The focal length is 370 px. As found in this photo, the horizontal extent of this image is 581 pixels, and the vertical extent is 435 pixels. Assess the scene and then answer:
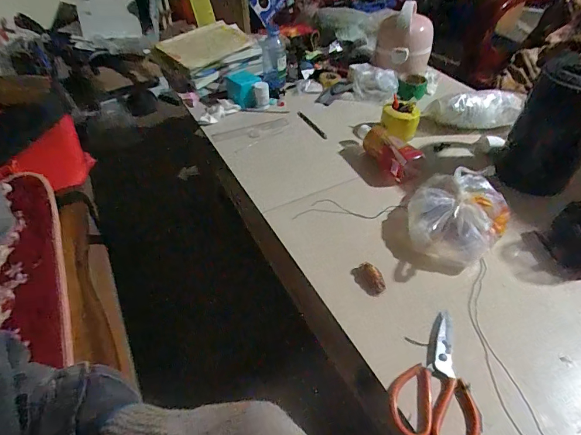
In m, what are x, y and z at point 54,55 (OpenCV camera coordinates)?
(-0.951, -0.654, 1.495)

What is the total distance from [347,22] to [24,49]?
4.068 ft

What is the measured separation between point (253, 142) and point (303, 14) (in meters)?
1.72

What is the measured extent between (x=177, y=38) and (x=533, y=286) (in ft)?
3.53

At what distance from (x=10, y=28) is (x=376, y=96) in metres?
1.39

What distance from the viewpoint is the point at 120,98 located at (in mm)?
1659

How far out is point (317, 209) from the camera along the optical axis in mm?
736

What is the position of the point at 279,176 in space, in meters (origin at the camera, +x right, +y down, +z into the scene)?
(-0.026, -0.092, 0.831)

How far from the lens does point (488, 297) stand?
0.59 meters

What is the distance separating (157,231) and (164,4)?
120.3cm

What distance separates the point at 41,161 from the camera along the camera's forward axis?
37.38 inches

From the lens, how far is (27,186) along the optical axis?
874mm

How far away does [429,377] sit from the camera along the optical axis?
50.3 cm

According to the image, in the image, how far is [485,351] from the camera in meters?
0.53

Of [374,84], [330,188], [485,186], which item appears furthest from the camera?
[374,84]

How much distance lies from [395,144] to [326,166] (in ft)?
0.52

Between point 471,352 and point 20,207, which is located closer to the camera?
point 471,352

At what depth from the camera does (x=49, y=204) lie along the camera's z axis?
88.3cm

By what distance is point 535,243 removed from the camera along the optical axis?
26.40 inches

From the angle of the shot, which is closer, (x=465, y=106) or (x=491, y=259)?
(x=491, y=259)

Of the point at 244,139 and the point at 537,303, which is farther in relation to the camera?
the point at 244,139

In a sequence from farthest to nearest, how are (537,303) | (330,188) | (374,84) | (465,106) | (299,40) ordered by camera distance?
(299,40)
(374,84)
(465,106)
(330,188)
(537,303)

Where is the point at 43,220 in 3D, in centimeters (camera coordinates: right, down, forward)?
(-57.3, 0.7, 86.0)
